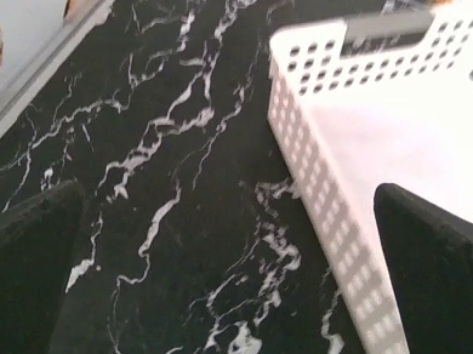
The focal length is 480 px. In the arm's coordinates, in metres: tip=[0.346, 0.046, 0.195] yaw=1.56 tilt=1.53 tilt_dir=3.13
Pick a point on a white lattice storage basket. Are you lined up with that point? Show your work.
White lattice storage basket: at (337, 203)
Spot straight below the gripper: (200, 347)
Gap right in the image ~ 0.078 m
Gap up in the image ~ 0.071 m
Image right, in the arm's axes = (cos(yaw), sin(yaw)) = (cos(1.56), sin(1.56)) = (0.011, 1.000)
Image up, in the arm's axes = (-sin(yaw), cos(yaw)) = (-1.000, 0.011)
Move = gap right * image right + gap up * image up = 0.078 * (0.011, 1.000) + 0.071 * (-1.000, 0.011) = (-0.070, 0.079) m
New position = tip + move = (0.346, 0.046) + (-0.070, 0.079) = (0.276, 0.125) m
Length of the move = sqrt((-0.070)**2 + 0.079**2) = 0.106 m
Lined up (within 0.02 m)? 0.106 >= 0.02, so no
